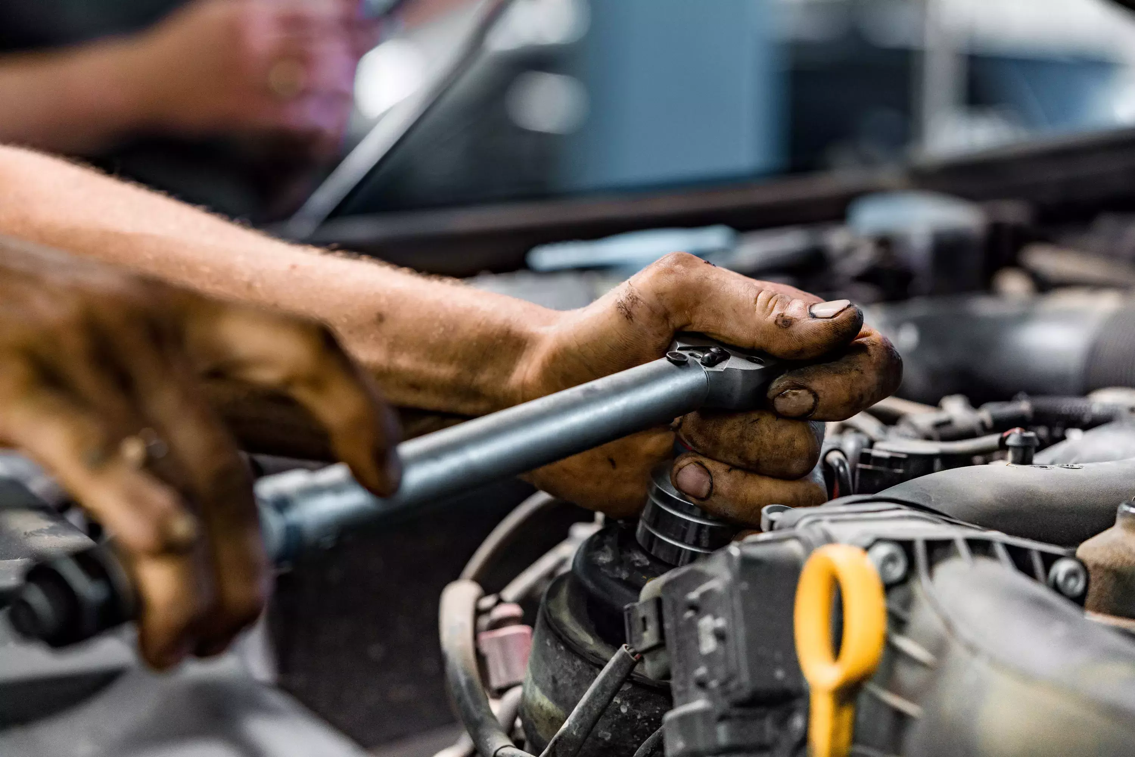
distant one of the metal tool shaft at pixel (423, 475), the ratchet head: The ratchet head
